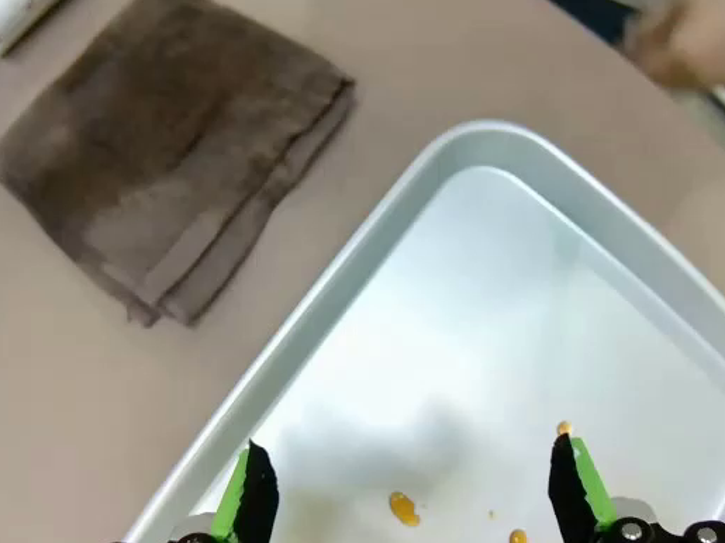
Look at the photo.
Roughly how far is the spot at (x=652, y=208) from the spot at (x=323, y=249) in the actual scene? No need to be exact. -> 20 cm.
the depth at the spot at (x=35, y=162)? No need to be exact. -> 25 cm.
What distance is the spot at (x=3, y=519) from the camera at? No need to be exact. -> 21 cm.
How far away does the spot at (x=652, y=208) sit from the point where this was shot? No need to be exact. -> 28 cm.
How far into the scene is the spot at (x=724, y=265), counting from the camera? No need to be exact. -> 28 cm.
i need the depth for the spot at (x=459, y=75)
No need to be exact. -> 29 cm.
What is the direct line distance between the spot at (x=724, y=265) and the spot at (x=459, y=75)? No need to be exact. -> 21 cm.
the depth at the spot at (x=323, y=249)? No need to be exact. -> 26 cm.
